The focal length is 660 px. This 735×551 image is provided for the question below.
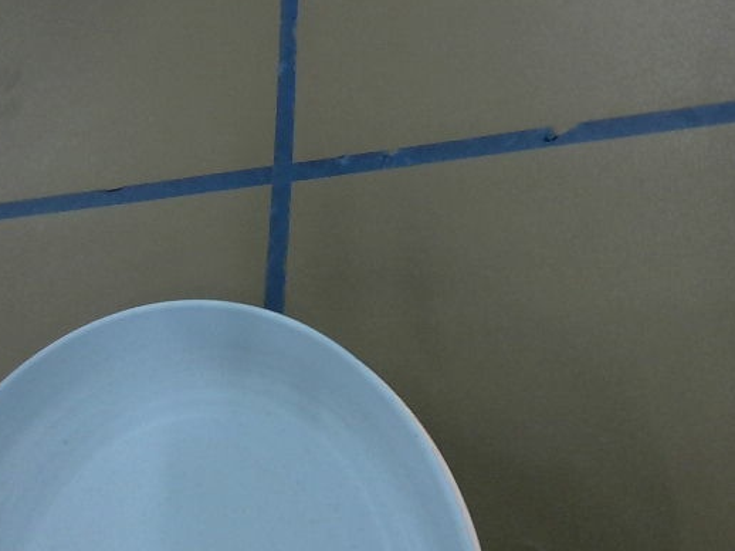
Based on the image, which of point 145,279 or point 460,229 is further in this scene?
point 145,279

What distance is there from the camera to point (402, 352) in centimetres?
26.8

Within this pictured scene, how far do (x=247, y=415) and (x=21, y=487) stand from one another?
3.81 inches

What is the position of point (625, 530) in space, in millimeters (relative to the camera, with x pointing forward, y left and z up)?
(227, -89, -88)

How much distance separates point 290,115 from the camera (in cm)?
32.1

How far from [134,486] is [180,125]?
0.176m

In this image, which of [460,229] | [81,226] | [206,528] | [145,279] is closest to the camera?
[206,528]

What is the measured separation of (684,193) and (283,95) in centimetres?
19.1

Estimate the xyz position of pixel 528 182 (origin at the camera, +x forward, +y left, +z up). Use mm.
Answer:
(276, -68, 40)

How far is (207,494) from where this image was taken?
25.9cm

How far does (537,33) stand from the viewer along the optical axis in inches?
11.73

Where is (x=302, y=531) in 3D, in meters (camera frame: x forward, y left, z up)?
(0.245, 0.024, -0.094)

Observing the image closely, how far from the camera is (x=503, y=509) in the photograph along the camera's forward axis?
9.43 inches

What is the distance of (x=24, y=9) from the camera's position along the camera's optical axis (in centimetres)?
40.3

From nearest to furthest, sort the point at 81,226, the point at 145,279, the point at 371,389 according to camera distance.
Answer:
1. the point at 371,389
2. the point at 145,279
3. the point at 81,226

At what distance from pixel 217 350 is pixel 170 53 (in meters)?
0.184

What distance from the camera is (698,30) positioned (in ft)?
0.909

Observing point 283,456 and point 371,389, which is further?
point 283,456

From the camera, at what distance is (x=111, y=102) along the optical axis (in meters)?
0.357

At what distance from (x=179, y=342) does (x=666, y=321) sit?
187 mm

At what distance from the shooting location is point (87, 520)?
0.882ft

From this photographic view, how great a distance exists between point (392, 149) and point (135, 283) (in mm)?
136
